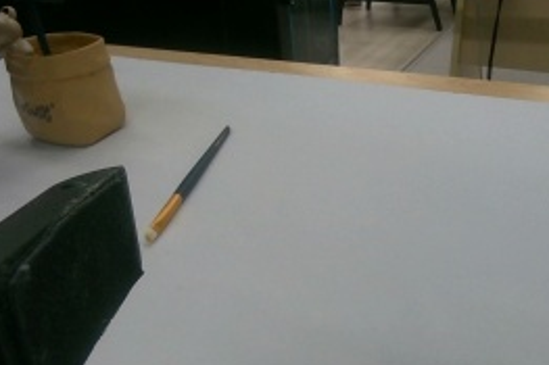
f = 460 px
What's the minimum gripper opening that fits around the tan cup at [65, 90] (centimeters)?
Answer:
8 centimeters
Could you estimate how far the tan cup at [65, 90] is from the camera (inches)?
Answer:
14 inches
